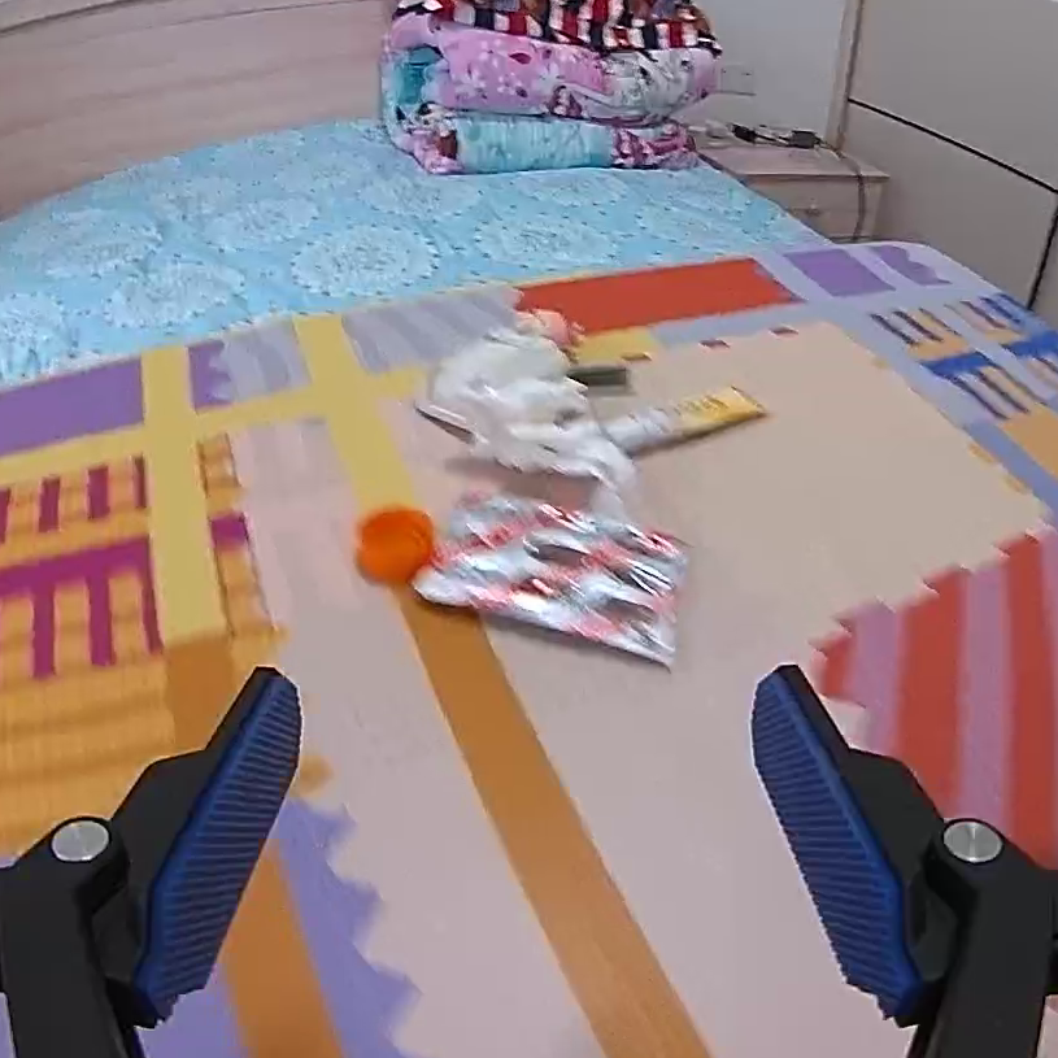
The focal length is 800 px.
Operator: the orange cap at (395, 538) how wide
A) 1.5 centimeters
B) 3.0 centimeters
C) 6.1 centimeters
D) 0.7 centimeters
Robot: B) 3.0 centimeters
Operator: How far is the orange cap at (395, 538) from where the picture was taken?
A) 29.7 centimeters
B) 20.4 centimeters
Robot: A) 29.7 centimeters
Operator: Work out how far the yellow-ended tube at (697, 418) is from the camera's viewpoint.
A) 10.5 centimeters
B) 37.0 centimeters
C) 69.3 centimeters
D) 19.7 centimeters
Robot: B) 37.0 centimeters
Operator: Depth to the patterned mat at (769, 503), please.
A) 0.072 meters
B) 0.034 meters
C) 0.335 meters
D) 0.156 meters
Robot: C) 0.335 meters
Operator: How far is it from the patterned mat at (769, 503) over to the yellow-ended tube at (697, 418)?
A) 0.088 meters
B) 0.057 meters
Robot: B) 0.057 meters
